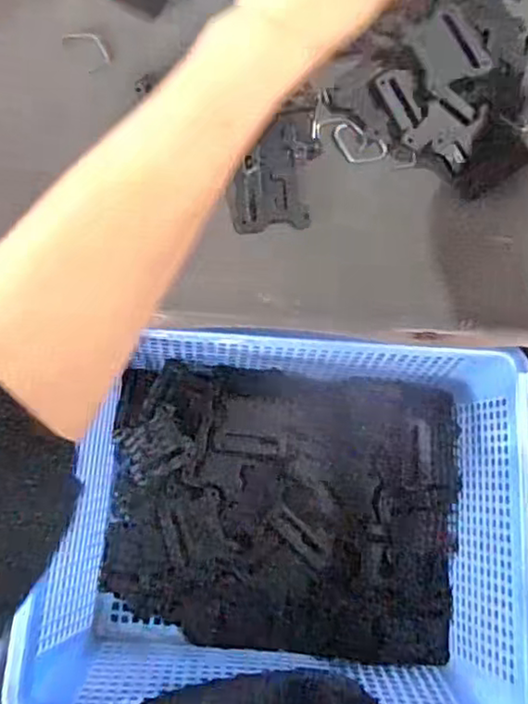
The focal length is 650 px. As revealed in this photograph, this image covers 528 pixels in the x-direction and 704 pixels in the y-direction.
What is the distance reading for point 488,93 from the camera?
0.37m

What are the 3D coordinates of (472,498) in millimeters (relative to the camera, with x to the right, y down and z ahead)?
(146, 101, 468)

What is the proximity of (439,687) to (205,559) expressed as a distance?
0.17m

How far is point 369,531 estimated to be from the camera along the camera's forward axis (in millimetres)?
474

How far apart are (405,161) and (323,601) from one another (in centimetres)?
30.1

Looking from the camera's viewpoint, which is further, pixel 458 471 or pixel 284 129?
pixel 458 471

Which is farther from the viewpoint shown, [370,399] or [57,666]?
[370,399]

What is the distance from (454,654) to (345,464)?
0.476ft

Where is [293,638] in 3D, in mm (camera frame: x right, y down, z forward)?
(20, 194, 469)

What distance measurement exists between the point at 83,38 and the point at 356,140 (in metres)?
0.18

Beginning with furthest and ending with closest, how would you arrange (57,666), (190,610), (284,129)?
(190,610)
(57,666)
(284,129)

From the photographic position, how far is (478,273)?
0.38 m

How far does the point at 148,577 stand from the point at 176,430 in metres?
0.10

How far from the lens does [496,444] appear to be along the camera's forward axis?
0.44 m

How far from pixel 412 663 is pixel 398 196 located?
0.32 meters

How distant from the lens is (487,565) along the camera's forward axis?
447 mm

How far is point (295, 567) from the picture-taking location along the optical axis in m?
0.47

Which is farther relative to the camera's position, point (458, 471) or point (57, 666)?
point (458, 471)

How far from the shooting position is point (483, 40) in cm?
37.4

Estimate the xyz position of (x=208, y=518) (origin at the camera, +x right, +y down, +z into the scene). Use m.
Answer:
(-0.039, 0.116, 0.478)

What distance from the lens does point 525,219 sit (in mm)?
382

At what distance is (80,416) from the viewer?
0.27 metres

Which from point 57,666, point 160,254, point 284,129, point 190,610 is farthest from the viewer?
point 190,610
